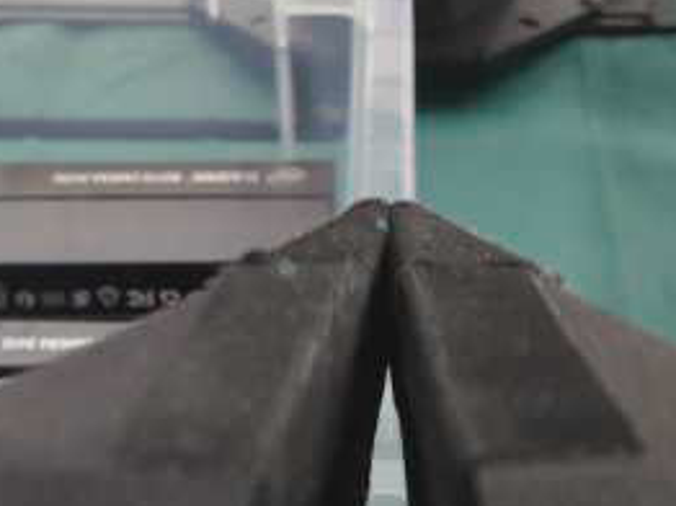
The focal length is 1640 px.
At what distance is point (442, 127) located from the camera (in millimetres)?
706

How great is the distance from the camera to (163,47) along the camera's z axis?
1.671 feet

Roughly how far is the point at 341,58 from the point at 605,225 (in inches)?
7.13

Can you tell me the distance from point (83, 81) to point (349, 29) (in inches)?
3.37

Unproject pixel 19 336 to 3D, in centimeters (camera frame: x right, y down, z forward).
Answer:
(-8.1, 2.1, 41.8)

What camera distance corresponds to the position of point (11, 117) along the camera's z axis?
0.523 meters

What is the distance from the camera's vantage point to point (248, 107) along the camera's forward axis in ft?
1.697

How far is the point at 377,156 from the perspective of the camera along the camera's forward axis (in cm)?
42.7

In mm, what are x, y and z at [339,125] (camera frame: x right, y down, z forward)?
(0, -40, 516)

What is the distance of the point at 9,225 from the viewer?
462 mm

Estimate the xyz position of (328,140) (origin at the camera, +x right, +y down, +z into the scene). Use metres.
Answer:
(-0.003, -0.035, 0.518)

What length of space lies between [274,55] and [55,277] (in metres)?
0.107

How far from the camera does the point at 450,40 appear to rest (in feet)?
2.434

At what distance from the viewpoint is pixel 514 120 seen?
2.333 ft

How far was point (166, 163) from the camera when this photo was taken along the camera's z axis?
48.6 centimetres
